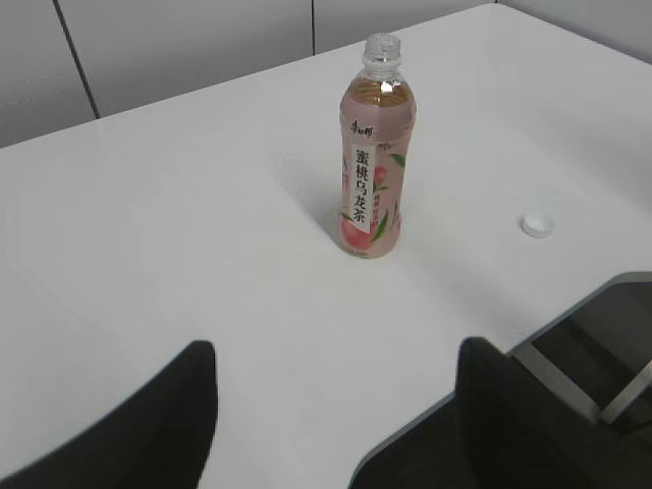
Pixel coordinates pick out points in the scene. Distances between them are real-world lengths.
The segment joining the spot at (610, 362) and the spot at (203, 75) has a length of 93.6 cm.
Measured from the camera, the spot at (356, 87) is 39.4 cm away.
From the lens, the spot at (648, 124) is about 67.9 cm away.
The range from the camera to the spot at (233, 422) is 37.4 cm.
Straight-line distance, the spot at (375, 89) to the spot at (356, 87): 1.7 cm.
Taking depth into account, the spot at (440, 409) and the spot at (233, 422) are 15.7 cm apart.
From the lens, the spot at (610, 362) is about 99.9 cm away.
